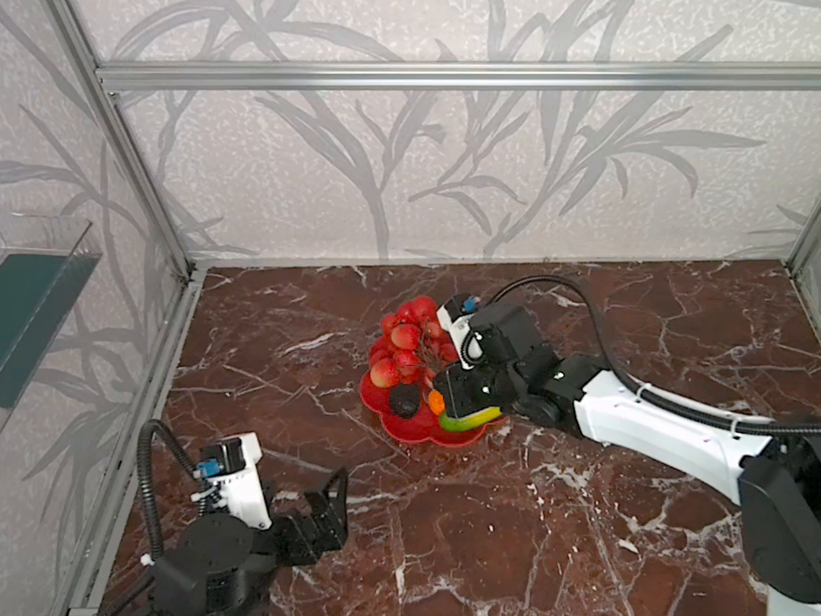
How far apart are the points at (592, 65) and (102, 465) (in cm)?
98.0
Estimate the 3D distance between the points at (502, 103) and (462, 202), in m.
0.208
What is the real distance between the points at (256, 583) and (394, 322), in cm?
43.8
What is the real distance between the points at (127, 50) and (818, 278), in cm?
124.7
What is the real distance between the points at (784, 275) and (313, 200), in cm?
90.2
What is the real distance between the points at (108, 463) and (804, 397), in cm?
112.8
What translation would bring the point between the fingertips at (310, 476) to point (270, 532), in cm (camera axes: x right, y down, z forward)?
-1.3, 2.7, -10.4
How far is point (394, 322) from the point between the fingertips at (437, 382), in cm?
11.6
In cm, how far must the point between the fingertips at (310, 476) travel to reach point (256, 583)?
15.3
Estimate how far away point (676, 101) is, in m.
1.030
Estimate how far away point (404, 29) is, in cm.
92.9
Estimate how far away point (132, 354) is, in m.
1.114
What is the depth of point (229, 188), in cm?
113.7
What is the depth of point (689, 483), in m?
0.952
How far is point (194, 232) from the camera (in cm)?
121.8
